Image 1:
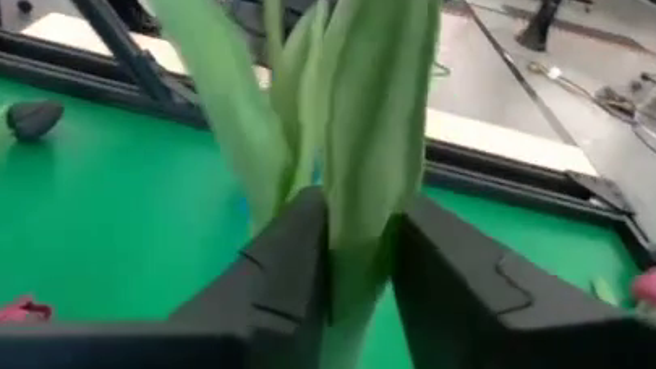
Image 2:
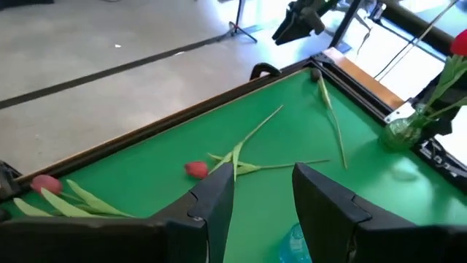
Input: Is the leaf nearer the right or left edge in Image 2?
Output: left
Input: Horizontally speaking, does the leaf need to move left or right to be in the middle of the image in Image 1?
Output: right
